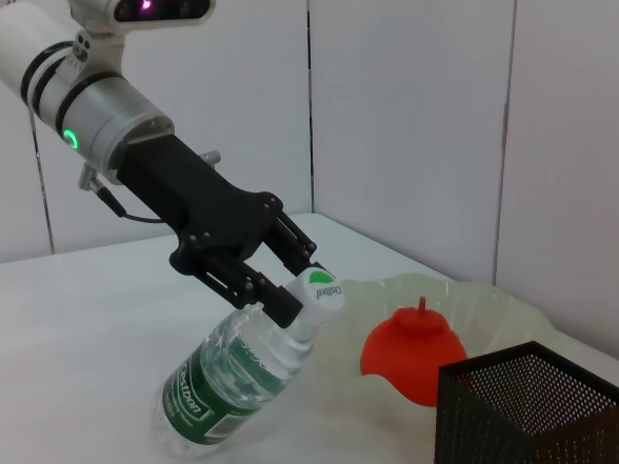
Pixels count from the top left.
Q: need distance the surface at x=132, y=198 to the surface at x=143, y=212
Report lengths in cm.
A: roughly 2.7 cm
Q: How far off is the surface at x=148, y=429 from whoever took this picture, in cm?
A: roughly 49.1 cm
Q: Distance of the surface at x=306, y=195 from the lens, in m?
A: roughly 1.046 m
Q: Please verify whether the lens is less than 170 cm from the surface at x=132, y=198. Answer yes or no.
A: yes
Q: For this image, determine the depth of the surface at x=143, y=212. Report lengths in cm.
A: roughly 93.3 cm
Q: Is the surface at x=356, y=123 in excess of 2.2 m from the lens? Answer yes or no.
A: no
